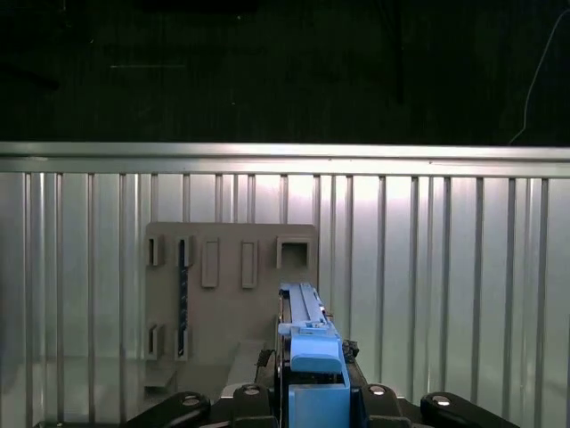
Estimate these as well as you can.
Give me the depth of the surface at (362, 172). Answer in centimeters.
42.7cm
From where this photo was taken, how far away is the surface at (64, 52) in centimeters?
123.2cm
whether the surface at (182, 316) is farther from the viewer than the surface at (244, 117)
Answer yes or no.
no
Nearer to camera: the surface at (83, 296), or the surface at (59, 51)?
the surface at (83, 296)
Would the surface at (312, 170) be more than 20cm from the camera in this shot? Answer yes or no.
yes
